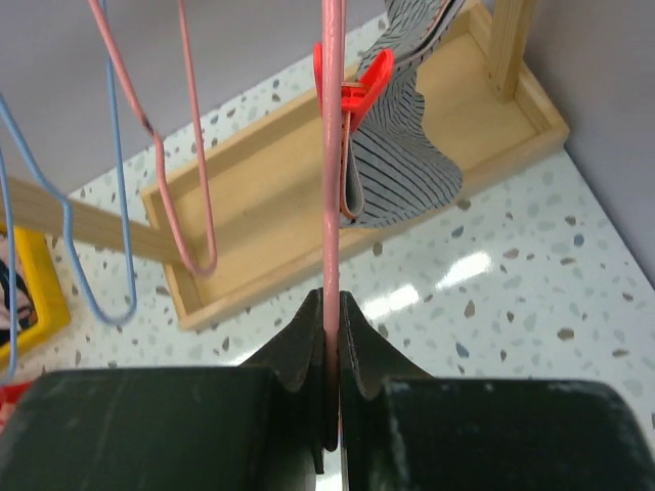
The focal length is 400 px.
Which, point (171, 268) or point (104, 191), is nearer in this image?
point (171, 268)

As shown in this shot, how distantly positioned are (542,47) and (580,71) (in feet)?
0.233

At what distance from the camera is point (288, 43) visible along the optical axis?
622 mm

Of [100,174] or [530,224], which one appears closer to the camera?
[530,224]

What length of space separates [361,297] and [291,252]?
4.89 inches

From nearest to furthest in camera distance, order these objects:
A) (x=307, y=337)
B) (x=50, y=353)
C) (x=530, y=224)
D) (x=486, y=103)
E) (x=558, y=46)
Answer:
(x=307, y=337), (x=558, y=46), (x=530, y=224), (x=486, y=103), (x=50, y=353)

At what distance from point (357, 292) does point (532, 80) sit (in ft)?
1.156

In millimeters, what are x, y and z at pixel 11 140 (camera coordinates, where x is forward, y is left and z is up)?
(594, 484, 166)

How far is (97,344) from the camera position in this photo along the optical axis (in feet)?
2.179

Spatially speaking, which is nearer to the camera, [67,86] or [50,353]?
[67,86]

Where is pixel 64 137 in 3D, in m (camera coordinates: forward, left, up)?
(0.626, 0.425, 0.180)

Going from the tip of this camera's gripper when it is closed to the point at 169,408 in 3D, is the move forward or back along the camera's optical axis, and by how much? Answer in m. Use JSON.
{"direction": "back", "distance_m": 0.118}

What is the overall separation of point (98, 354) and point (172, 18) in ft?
1.723

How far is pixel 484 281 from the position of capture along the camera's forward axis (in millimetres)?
522

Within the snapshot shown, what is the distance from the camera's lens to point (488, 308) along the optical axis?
51.5cm

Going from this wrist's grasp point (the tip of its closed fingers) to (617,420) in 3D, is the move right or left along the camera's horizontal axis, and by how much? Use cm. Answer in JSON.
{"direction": "right", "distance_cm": 2.3}

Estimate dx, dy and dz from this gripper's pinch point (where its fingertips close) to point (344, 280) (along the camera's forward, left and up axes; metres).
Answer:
(0.422, -0.014, -0.023)

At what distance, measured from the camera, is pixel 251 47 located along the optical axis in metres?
0.604

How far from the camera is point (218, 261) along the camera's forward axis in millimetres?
625

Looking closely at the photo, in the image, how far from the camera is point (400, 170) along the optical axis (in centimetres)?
18.1

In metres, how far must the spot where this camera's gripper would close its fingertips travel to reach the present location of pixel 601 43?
0.405

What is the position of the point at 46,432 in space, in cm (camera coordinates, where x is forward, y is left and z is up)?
(3.0, 2.2, -1.4)

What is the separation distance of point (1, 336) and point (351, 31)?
2.474ft

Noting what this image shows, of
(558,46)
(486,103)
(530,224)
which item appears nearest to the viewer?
(558,46)

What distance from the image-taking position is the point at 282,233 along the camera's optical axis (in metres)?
0.604

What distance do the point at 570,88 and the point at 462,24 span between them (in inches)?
7.71

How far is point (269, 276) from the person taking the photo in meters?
0.547
